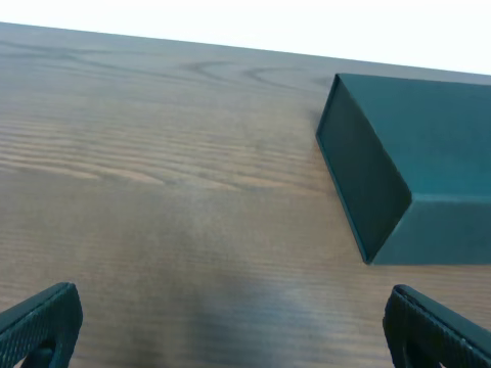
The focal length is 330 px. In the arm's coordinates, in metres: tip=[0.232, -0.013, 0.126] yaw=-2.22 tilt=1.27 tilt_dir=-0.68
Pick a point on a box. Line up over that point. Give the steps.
Box: at (438, 147)
Going straight down, the gripper lands: below the image
Gap right in the image ≈ 0.170 m
Gap up in the image ≈ 0.164 m
Image right, in the arm's axes = (cos(yaw), sin(yaw)) = (cos(-2.22), sin(-2.22)) = (-0.605, -0.797)
Image up, in the arm's axes = (-sin(yaw), cos(yaw)) = (0.797, -0.605)
Move = gap right × image right + gap up × image up = 0.170 × (-0.605, -0.797) + 0.164 × (0.797, -0.605) = (0.028, -0.235) m
Target = tip + move = (0.232, -0.013) + (0.028, -0.235) = (0.260, -0.248) m
Length of the move = √(0.028² + (-0.235)²) = 0.237 m
Lined up before moving (within 0.02 m)? 0.237 ≥ 0.02, so no
